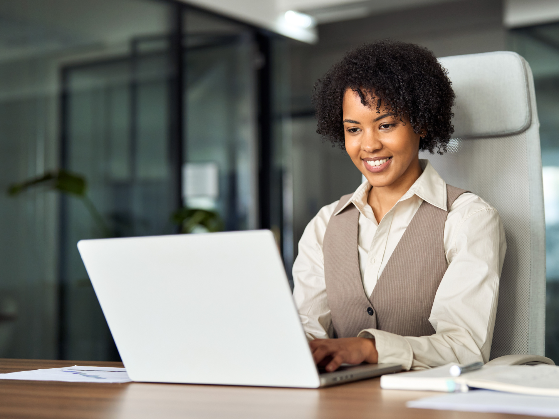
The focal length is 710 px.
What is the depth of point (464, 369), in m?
0.96
